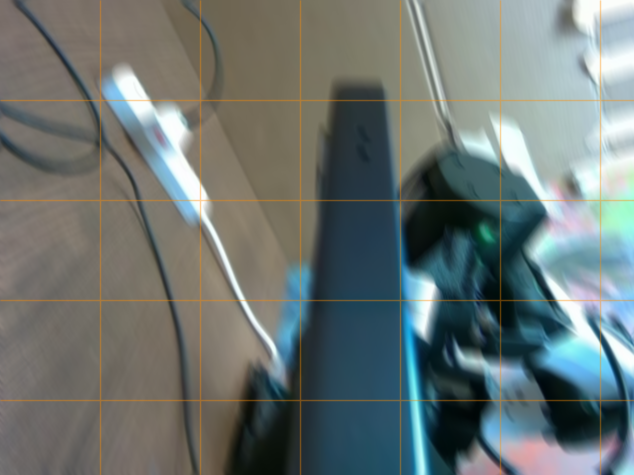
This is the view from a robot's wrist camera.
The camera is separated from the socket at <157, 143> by fifty-two centimetres.
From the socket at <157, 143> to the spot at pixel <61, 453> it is thirty-four centimetres.
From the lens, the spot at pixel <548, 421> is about forty-four centimetres away.
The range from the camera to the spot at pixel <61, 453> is thirty-one centimetres.
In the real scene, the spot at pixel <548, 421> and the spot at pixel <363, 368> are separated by forty-seven centimetres, point to point.
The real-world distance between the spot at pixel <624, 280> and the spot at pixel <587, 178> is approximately thirty-one centimetres.
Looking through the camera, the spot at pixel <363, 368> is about six centimetres away.
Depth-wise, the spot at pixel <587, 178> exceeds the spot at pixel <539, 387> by forty-five centimetres.
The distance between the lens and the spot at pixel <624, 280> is one hundred two centimetres.
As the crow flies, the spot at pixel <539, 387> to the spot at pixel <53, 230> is fifty centimetres.
